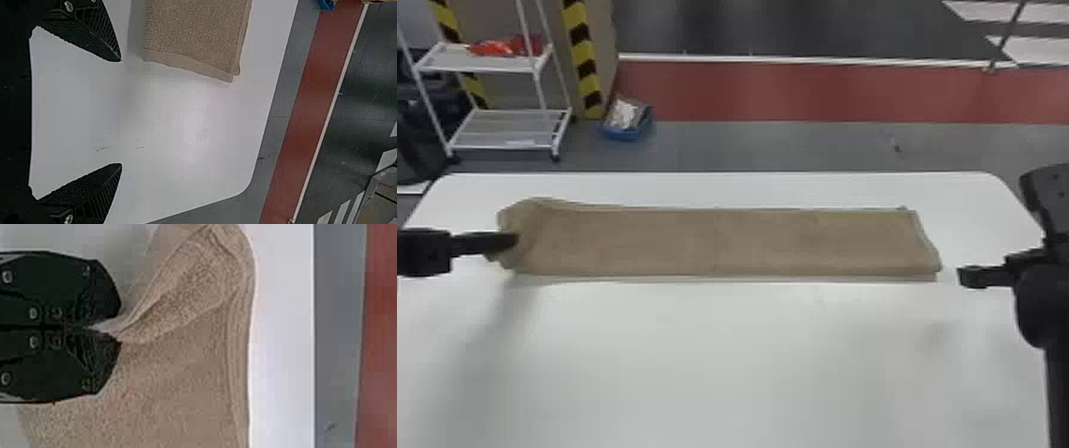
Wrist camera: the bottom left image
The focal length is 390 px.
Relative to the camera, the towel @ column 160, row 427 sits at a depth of 28.2 cm.
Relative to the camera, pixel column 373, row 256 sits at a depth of 198.9 cm.
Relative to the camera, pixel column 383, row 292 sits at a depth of 218.2 cm.
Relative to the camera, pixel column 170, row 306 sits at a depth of 25.0 cm.
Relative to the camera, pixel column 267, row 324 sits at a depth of 34.8 cm.
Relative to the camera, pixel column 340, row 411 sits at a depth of 223.1 cm.
